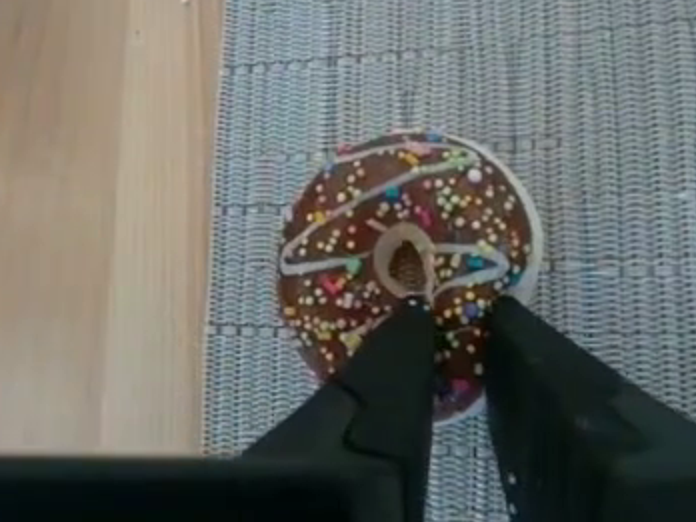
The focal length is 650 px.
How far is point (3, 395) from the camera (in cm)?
13.9
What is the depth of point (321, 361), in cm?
10.5
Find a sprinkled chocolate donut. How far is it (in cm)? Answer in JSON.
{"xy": [413, 221], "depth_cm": 10.3}
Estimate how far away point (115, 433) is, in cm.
13.1
